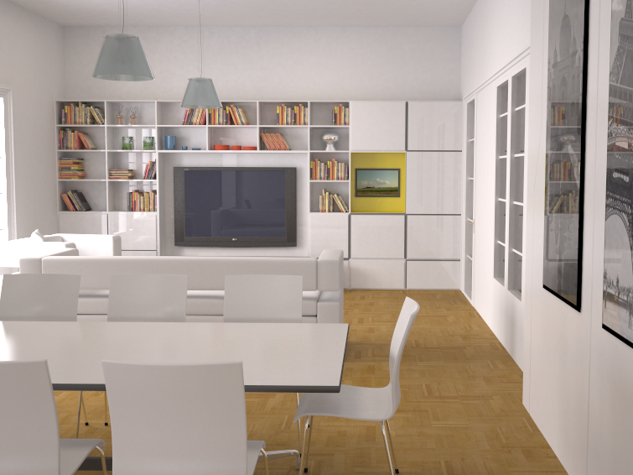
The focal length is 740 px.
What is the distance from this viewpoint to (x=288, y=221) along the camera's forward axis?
1008 centimetres

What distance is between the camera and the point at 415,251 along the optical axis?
9.76 m

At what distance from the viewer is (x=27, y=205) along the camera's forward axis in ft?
30.2

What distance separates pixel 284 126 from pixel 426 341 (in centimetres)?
406

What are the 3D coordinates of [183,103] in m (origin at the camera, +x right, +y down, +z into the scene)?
(-1.42, -1.43, 8.02)

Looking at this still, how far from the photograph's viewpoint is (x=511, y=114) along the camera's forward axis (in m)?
6.29

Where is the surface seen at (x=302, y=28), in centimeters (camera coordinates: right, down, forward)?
(-19, -280, 1000)

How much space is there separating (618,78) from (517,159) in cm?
327

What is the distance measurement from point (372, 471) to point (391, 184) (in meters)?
6.45

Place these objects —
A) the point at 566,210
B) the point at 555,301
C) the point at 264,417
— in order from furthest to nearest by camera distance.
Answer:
1. the point at 264,417
2. the point at 555,301
3. the point at 566,210

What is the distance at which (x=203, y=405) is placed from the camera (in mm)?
2559

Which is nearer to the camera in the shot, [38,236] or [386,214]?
[38,236]

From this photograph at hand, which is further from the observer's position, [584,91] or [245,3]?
[245,3]

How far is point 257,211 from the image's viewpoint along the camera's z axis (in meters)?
10.1

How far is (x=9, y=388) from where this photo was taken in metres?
2.58

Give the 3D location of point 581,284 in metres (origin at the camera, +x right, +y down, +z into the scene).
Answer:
(1.29, 0.23, 3.57)

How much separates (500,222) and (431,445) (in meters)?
3.32

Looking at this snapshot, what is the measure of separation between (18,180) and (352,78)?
172 inches

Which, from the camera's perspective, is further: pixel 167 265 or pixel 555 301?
pixel 167 265

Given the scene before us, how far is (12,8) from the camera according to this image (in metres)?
8.80

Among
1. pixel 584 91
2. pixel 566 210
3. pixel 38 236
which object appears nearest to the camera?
pixel 584 91

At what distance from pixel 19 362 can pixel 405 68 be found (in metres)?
8.17

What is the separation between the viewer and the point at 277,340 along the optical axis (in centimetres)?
372
